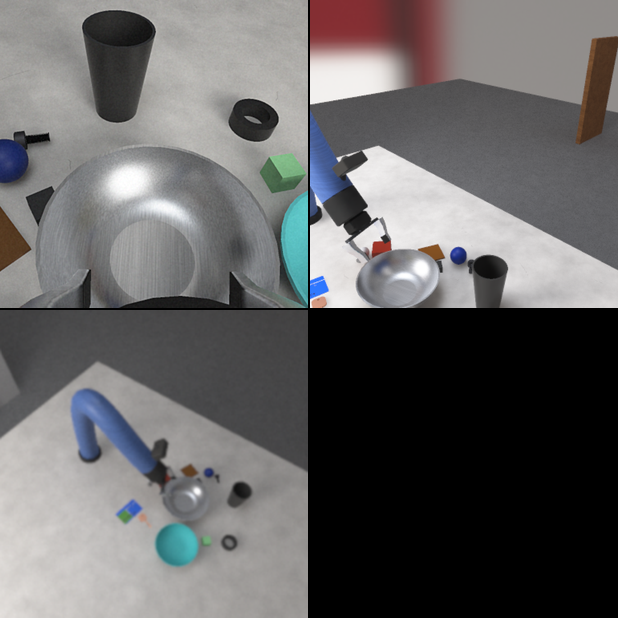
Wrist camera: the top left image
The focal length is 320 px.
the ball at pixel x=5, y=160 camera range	0.267 m
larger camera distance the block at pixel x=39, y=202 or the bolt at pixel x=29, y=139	the bolt
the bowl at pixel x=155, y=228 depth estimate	0.278 m
